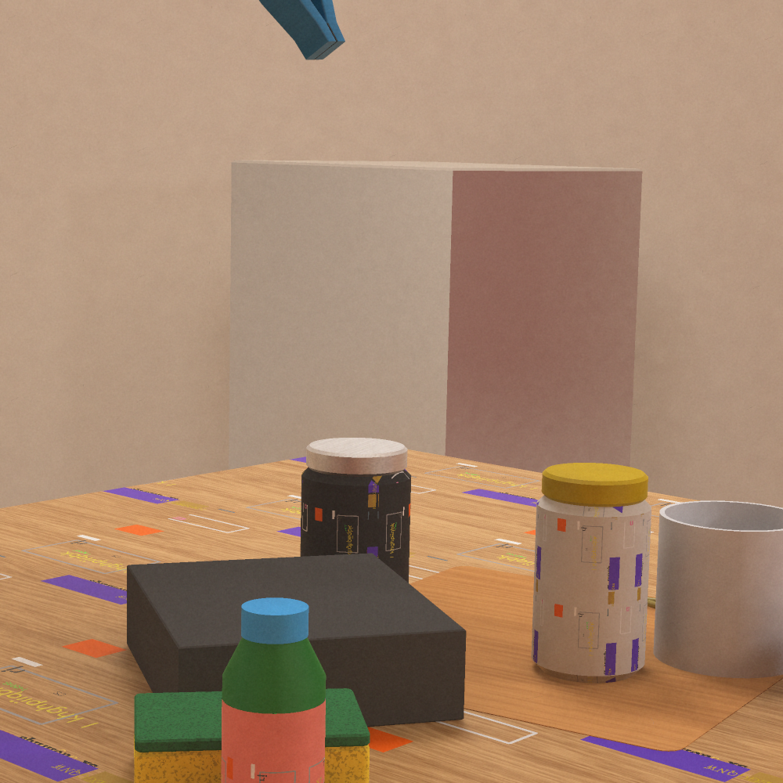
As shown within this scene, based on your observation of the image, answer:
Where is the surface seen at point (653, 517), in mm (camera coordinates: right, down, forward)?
(221, 106, 1492)

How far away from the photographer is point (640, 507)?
3.357ft

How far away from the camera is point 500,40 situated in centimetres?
348.2

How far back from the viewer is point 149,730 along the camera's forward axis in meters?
0.833

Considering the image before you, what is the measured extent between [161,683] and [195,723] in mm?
120

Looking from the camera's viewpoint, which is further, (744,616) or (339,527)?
(339,527)

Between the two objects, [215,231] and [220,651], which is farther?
[215,231]

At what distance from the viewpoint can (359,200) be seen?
106.33 inches

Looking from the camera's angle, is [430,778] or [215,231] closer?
[430,778]

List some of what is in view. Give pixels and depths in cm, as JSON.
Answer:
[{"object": "box", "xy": [347, 629], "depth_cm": 94.5}, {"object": "bottle", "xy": [273, 698], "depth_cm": 77.1}]

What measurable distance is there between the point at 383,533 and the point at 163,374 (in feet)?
7.932

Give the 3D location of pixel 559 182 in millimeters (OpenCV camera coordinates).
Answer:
(263, -327, 2770)

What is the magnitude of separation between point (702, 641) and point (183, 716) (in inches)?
13.55

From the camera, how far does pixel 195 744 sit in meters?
0.823

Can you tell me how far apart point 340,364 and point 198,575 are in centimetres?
171.2

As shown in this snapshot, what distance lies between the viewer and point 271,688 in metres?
0.771

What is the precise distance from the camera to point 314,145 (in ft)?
11.437

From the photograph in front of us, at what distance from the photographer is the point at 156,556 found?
1315 millimetres
